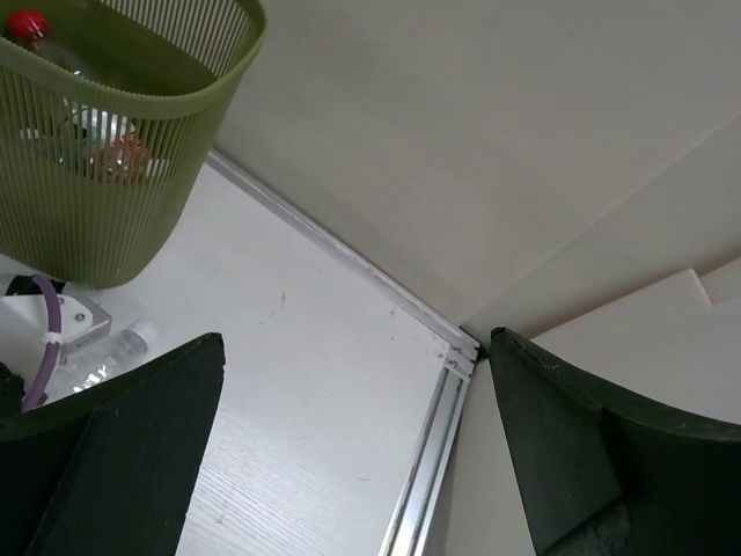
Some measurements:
Prompt: If the gripper's fingertips can go 70 cm, is the bottle located at x=107, y=359 too far away to reach in a straight line?
Options: No | Yes
Response: No

Prompt: Is the lid located at x=140, y=327 out of reach for the gripper fingertips if they can only go 20 cm in a straight line?
Options: Yes | No
Response: Yes

